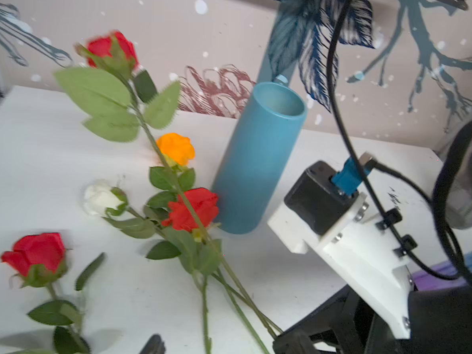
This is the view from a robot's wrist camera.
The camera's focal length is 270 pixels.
**If the blue vase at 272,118 is to end up where the red rose at 200,196 is now, must it go right or left in the camera view?**
left

**Suppose a caption reads 'the red rose at 200,196 appears on the right side of the blue vase'. Is the caption correct?**
no

**If the items were listed from top to bottom as they appear in the image, would the blue vase come before the red rose at 200,196?**
yes

